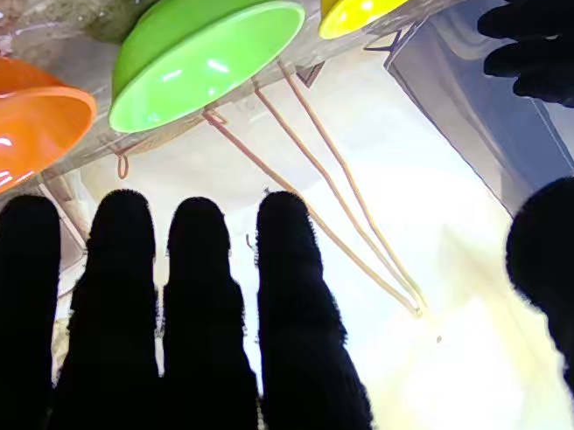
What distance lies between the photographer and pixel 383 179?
89.1 cm

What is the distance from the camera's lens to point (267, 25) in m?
0.31

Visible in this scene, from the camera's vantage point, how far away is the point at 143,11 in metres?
0.28

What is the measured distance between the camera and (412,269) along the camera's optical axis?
2.722ft

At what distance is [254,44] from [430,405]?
58.6cm

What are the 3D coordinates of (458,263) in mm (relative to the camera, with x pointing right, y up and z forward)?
(282, -81, 893)

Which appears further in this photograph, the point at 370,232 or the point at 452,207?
the point at 452,207

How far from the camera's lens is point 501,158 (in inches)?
42.93

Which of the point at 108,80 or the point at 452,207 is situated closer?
the point at 108,80

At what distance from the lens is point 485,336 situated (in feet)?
2.76

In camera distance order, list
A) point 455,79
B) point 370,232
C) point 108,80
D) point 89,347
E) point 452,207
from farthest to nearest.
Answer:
point 455,79, point 452,207, point 370,232, point 108,80, point 89,347

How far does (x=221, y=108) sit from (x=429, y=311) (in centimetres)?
45.2

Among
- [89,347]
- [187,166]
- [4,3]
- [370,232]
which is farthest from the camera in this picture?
[370,232]

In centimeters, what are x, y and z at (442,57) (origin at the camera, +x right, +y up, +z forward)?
(33.0, 34.8, 112.6)

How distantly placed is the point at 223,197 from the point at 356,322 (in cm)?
26.0

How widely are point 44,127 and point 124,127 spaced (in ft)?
0.22

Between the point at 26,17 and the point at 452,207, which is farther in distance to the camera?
the point at 452,207

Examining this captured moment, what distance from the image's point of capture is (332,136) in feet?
2.86

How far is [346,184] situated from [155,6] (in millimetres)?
597

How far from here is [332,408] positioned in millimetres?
92

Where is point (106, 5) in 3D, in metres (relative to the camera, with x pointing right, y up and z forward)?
(-0.100, 0.117, 0.248)

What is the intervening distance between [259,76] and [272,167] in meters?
0.18

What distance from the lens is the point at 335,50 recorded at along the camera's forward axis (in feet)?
2.45
